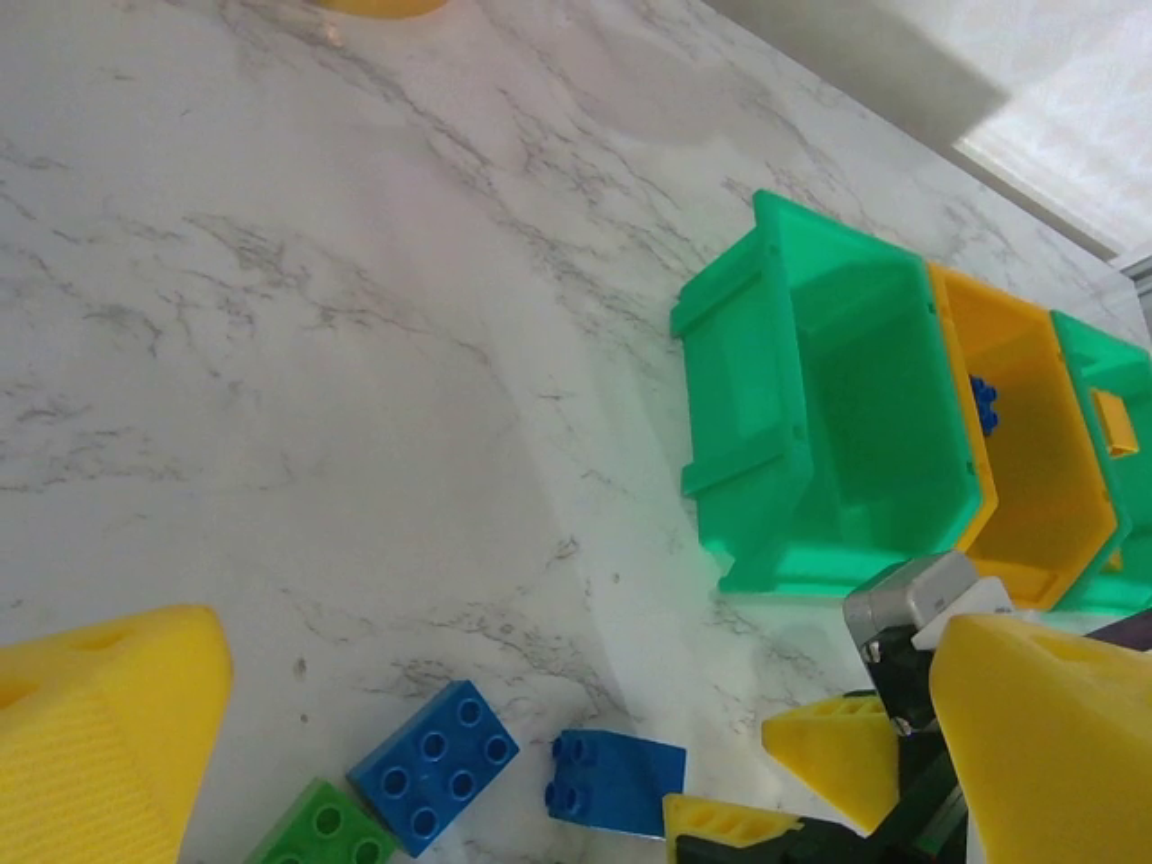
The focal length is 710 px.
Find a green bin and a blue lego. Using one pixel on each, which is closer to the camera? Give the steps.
Green bin: at (830, 472), depth ≈ 40.2 cm
Blue lego: at (450, 751), depth ≈ 23.5 cm
Depths: 23.5 < 40.2
Answer: blue lego
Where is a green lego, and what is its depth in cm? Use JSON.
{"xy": [321, 828], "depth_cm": 21.1}
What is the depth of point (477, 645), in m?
0.273
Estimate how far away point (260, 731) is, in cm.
22.9
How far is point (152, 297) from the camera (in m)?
0.258
